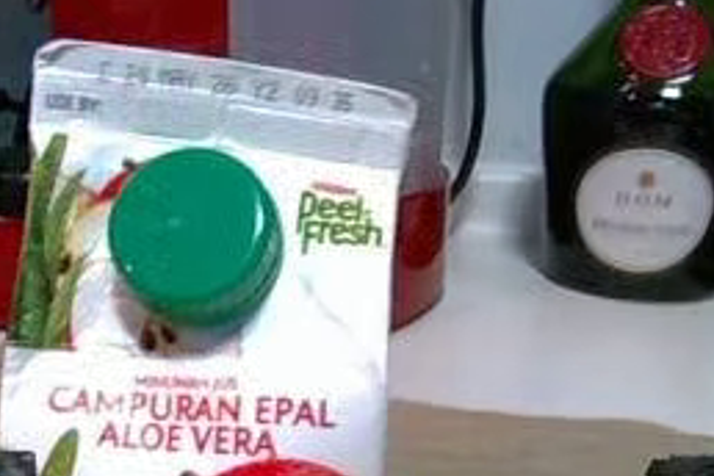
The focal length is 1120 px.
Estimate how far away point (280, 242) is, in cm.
18.7
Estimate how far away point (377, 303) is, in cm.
18.7
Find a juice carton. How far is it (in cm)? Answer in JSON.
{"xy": [208, 419], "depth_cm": 18.7}
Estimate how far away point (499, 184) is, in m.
0.588
